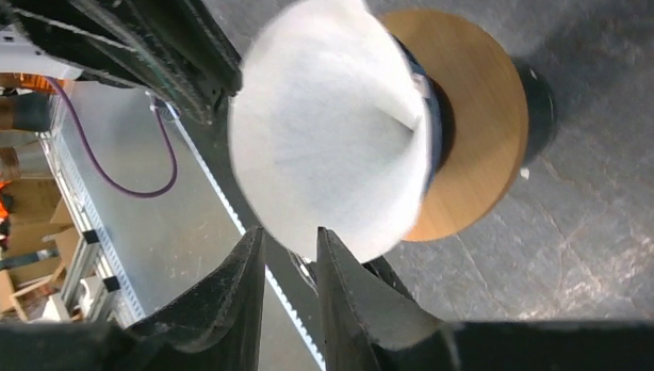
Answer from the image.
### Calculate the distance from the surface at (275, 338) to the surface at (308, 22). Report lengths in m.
approx. 0.452 metres

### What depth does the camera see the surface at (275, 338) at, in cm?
approx. 55.9 centimetres

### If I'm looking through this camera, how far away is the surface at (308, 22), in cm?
approx. 19.0 centimetres

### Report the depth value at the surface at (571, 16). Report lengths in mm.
approx. 312 millimetres

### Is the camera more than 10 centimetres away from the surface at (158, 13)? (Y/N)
Y

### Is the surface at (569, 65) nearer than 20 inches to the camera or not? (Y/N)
Y

